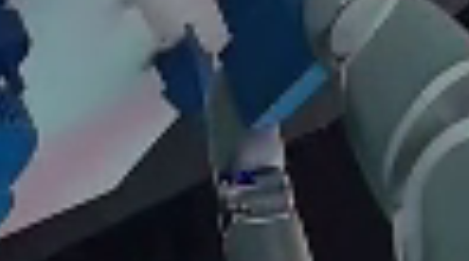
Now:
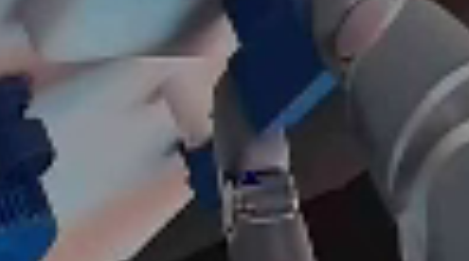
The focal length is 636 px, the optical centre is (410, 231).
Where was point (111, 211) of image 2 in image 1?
[91, 127]
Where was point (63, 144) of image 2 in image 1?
[39, 37]
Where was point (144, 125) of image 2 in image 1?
[120, 34]
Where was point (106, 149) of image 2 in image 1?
[83, 57]
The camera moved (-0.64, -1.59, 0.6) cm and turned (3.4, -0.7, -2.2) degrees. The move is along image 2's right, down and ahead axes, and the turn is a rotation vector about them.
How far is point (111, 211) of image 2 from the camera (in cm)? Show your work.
In image 1: (91, 127)
Lens distortion: too large to triangulate
Estimated depth ≈ 23.3 cm
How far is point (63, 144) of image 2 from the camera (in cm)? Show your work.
In image 1: (39, 37)
Lens distortion: too large to triangulate
Estimated depth ≈ 15.4 cm
